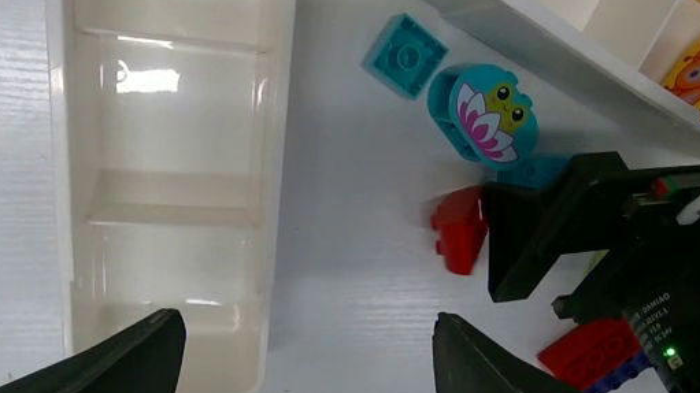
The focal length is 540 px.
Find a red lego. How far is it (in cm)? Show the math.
Position in the image: (459, 221)
Endpoints: (453, 194), (468, 275)
Span in pixels = √((468 − 453)² + (275 − 194)²) = 82 px
Real span ≈ 5.0 cm
Depth = focal length × real span / span in pixels = 540 × 5.0 / 82 = 32.9 cm
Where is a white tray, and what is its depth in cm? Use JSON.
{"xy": [173, 40], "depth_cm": 26.8}
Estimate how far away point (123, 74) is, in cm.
27.3
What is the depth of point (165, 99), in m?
0.280
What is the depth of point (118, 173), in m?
0.288
